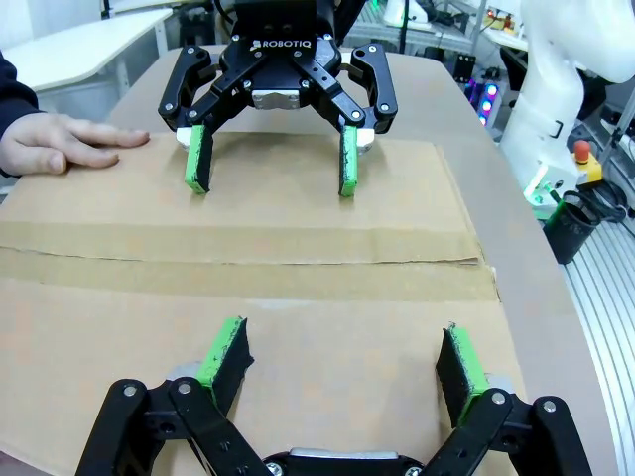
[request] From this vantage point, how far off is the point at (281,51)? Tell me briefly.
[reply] Roughly 0.216 m.
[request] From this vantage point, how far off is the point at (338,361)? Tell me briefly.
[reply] Roughly 0.153 m.
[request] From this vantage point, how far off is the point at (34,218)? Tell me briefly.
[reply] Roughly 0.200 m.
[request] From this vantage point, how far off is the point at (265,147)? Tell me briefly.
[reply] Roughly 0.255 m.
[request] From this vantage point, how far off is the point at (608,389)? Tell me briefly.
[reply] Roughly 0.350 m.
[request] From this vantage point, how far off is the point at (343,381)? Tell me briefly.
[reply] Roughly 0.147 m.
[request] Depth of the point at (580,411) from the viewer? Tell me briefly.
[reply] It's roughly 0.224 m from the lens.
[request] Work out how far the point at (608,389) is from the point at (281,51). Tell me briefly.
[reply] Estimated: 0.557 m.
